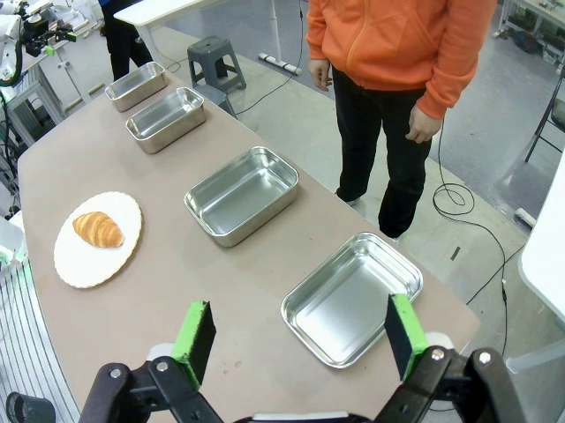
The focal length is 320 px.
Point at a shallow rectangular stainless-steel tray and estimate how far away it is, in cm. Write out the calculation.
Pixel: (336, 310)
Endpoints: (305, 344), (398, 252)
Span in pixels = √((398 − 305)² + (344 − 252)²) = 131 px
True span ≈ 18.4 cm
Depth = focal length × true span ÷ span in pixels = 320 × 18.4 ÷ 131 = 44.9 cm
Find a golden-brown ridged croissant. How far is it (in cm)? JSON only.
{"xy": [94, 226], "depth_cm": 54.6}
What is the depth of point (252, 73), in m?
2.386
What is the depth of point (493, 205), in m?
1.469
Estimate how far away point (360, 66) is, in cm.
69.3
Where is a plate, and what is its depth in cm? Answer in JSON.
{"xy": [85, 264], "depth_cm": 53.3}
